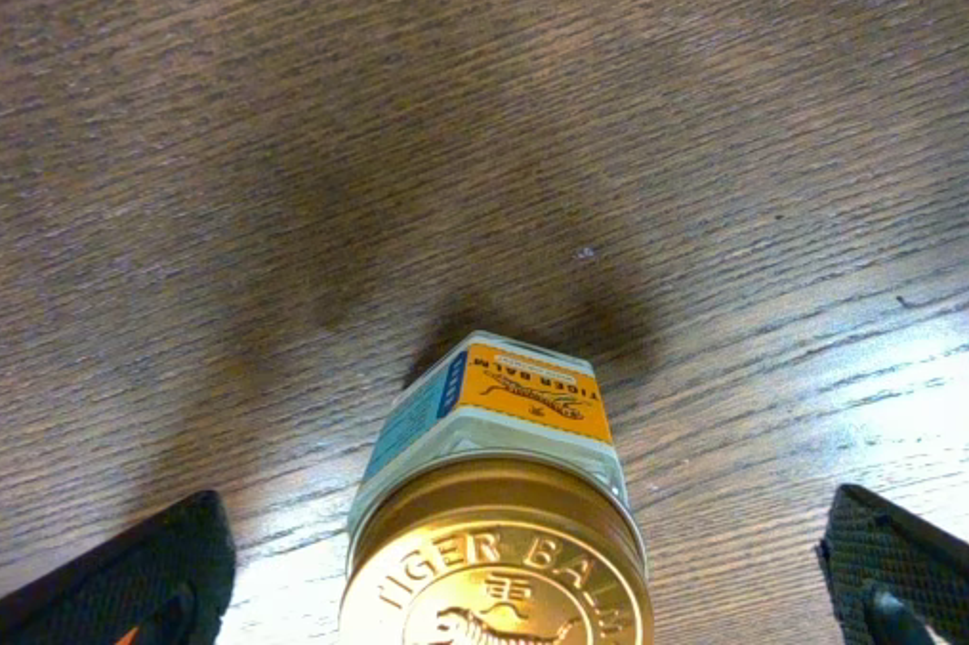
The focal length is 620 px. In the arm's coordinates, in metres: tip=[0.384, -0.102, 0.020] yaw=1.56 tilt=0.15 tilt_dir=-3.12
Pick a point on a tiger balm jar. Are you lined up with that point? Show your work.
Tiger balm jar: at (493, 512)
Where the gripper would land: (528, 522)
Offset right in the picture ≈ -0.004 m
Offset up in the picture ≈ 0.014 m
Picture right, in the arm's axes = (cos(yaw), sin(yaw)) = (cos(1.56), sin(1.56)) = (0.011, 1.000)
Picture up, in the arm's axes = (-sin(yaw), cos(yaw)) = (-1.000, 0.011)
Move = offset right · picture right + offset up · picture up = -0.004 · (0.011, 1.000) + 0.014 · (-1.000, 0.011) = (-0.014, -0.004) m
New position = tip + move = (0.384, -0.102) + (-0.014, -0.004) = (0.370, -0.106) m
Length of the move = √((-0.014)² + (-0.004)²) = 0.015 m
Lined up (within 0.02 m)? 0.015 < 0.02, so yes
